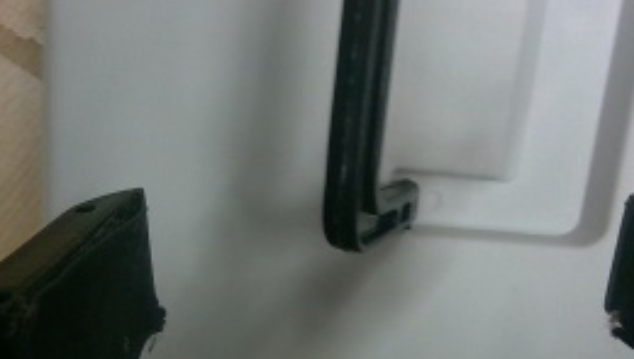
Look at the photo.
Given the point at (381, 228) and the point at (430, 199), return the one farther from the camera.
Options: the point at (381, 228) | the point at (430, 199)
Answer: the point at (430, 199)
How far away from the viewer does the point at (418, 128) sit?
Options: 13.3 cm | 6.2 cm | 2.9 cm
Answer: 13.3 cm
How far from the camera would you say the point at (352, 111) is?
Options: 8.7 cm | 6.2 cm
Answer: 8.7 cm
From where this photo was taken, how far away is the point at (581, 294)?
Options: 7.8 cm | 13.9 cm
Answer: 13.9 cm
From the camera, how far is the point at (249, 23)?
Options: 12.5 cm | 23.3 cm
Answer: 12.5 cm
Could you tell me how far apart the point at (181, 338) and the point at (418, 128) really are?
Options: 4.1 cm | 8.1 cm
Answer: 8.1 cm
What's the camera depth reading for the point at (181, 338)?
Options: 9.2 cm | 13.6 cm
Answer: 13.6 cm
